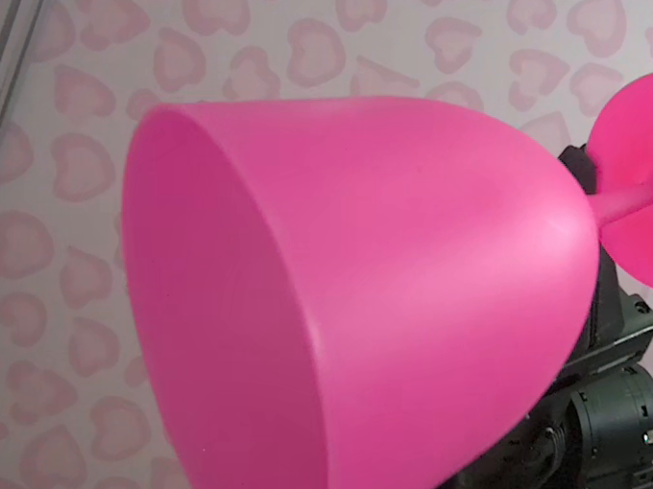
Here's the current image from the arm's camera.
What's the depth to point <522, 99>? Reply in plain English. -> The distance between the lens and point <522, 99> is 72.5 centimetres.
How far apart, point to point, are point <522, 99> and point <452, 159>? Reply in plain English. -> From point <522, 99> to point <452, 159> it is 64.3 centimetres.
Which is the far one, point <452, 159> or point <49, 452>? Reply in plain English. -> Given point <452, 159> and point <49, 452>, the farther one from the lens is point <49, 452>.
